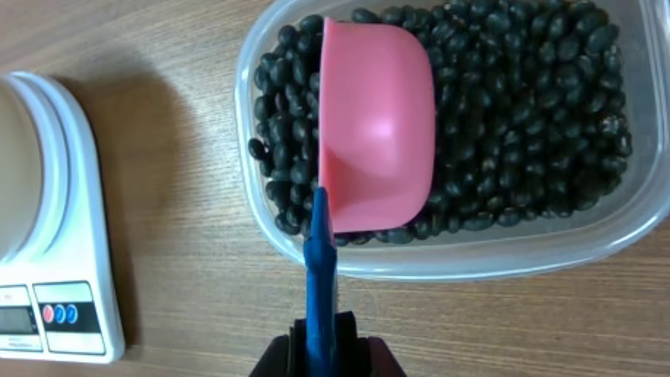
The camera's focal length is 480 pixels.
Q: distance between the surface at column 540, row 76 and the surface at column 464, row 143? Round it.
Answer:
Approx. 4 cm.
Who's farther from the camera here, the surface at column 577, row 31 or the surface at column 199, row 338?
Answer:
The surface at column 199, row 338.
Would you say the surface at column 159, row 104 or the surface at column 540, row 76 is farther from the camera?
Answer:
The surface at column 159, row 104.
how far away is the surface at column 18, row 155 from the camera in this shot
Round it.
Answer:
Approx. 29 cm.
What's the z-distance of the surface at column 451, row 21 from the camera? Round it.
Answer:
Approx. 19 cm.
Could you tell me how far apart the surface at column 577, row 31 and the surface at column 199, row 338 really are? Round it.
Answer:
Approx. 28 cm.
Report the point-to-point distance between the surface at column 451, row 21 and the surface at column 159, row 104. Round it.
Answer:
Approx. 21 cm.
Quick one: depth of the surface at column 464, row 143? Round it.
Answer:
Approx. 19 cm.
